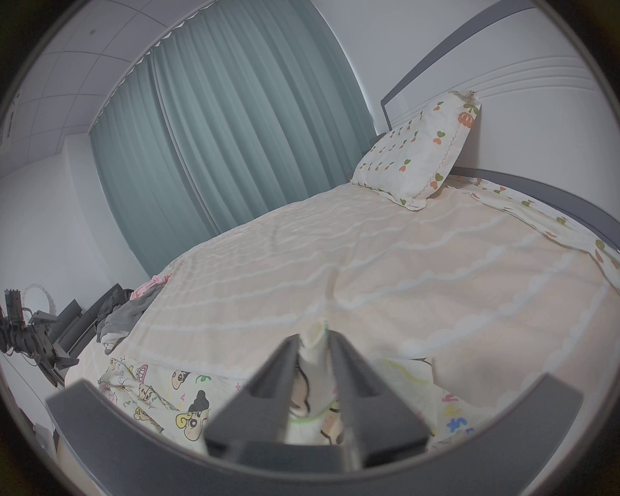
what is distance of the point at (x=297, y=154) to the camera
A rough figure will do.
1280 mm.
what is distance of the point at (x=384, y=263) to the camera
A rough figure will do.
226 mm.
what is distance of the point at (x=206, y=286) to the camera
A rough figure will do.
421 mm.
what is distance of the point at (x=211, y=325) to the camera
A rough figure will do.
258 mm.
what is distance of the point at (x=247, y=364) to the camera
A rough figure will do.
165 mm.
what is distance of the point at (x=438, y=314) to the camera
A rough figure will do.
131 mm.
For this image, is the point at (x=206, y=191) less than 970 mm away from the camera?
No.
